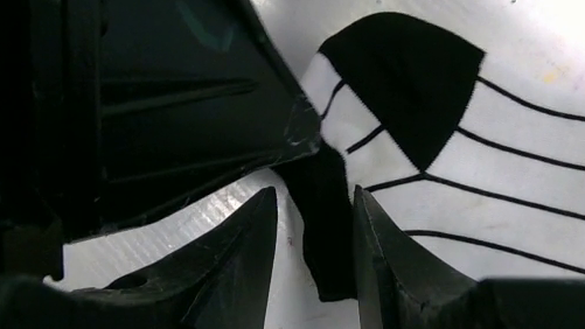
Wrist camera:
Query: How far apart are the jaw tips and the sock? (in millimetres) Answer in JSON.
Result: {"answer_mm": 70}
